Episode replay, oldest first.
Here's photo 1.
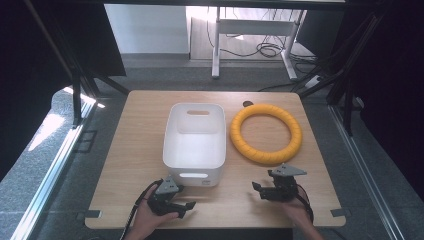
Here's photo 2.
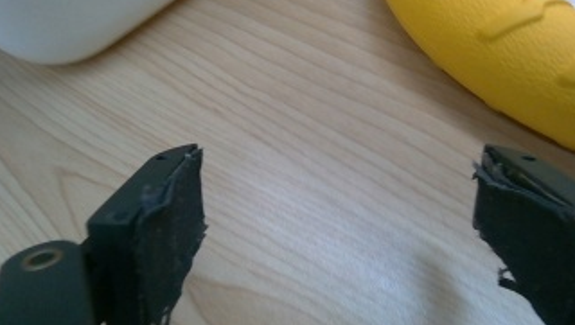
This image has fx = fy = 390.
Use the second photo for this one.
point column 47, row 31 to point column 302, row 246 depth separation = 3.2 centimetres
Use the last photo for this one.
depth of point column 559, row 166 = 13.6 centimetres
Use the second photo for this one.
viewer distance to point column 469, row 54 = 13.2 centimetres
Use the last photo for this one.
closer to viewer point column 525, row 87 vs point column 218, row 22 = point column 525, row 87
